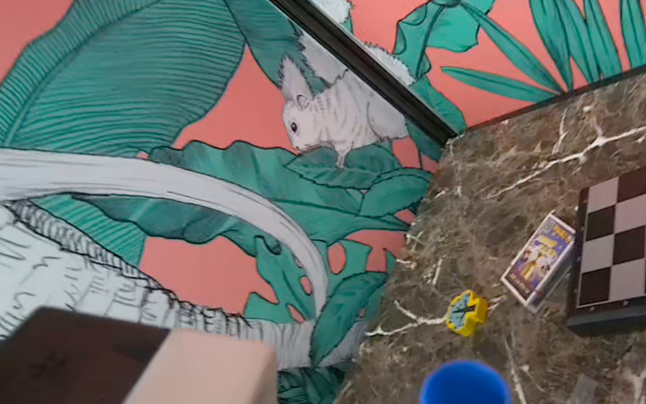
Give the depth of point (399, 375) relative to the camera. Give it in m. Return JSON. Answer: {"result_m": 0.628}
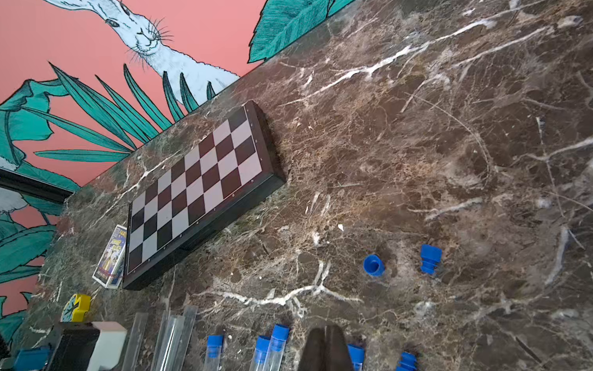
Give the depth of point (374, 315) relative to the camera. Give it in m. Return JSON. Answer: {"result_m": 0.226}
